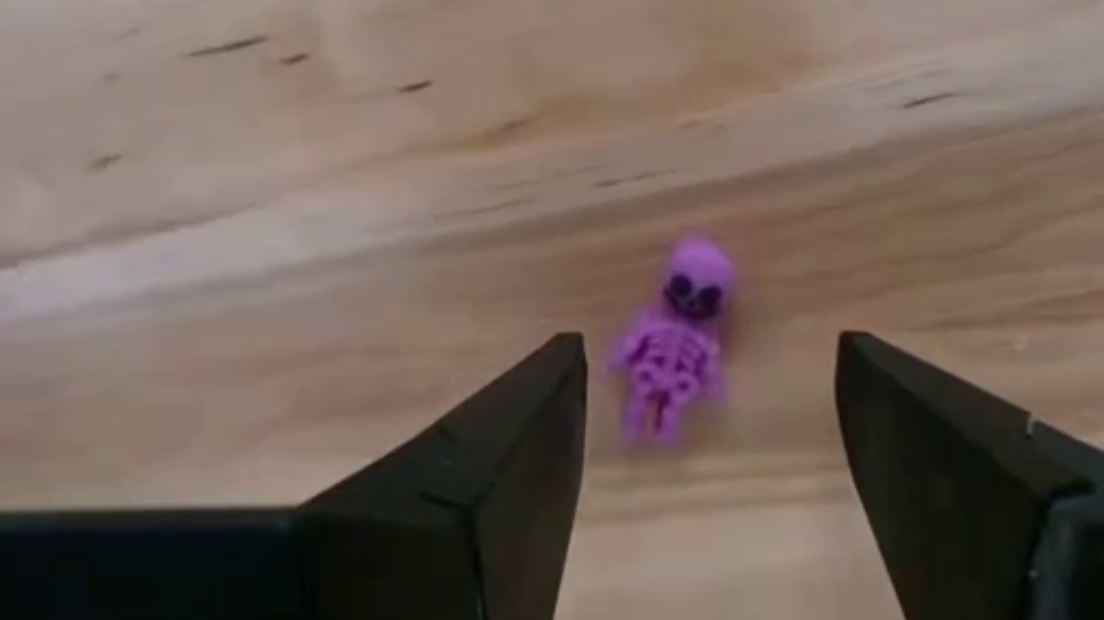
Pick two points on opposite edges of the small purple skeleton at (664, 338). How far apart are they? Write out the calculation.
True size: about 1.6 cm
Endpoints: (626, 334), (719, 344)
Size in the image = sqrt((719 - 626)^2 + (344 - 334)^2) = 94 px
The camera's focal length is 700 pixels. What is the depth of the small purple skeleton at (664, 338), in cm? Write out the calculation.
Distance from the camera = focal length * true size / size in the image = 700 * 1.6 / 94 = 11.9 cm
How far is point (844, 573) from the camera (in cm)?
13.3
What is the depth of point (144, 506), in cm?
14.1
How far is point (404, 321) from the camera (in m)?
0.124
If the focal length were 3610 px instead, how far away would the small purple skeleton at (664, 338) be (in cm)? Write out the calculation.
Distance from the camera = focal length * true size / size in the image = 3610 * 1.6 / 94 = 61.4 cm
